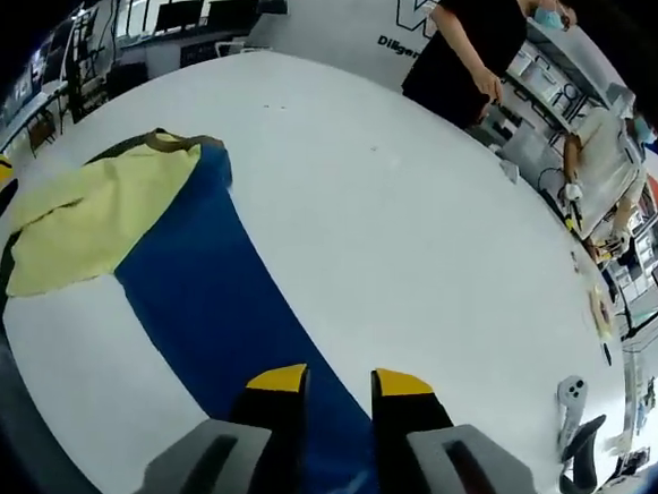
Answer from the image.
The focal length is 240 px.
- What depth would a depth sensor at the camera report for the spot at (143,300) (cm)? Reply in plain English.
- The picture puts the spot at (143,300) at a depth of 15.7 cm.
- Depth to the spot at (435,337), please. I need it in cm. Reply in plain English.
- Looking through the camera, the spot at (435,337) is about 21.6 cm away.
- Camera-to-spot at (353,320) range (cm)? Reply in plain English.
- In this image, the depth of the spot at (353,320) is roughly 20.6 cm.
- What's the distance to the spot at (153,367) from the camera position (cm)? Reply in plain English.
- From the lens, the spot at (153,367) is about 13.2 cm away.
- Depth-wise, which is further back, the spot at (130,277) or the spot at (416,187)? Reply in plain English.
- Comparing the spot at (130,277) with the spot at (416,187), the object at greater depth is the spot at (416,187).
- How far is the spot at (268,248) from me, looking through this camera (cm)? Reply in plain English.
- The depth at the spot at (268,248) is 22.4 cm.
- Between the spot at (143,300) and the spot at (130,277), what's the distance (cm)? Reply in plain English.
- The real-world distance between the spot at (143,300) and the spot at (130,277) is approximately 2.9 cm.
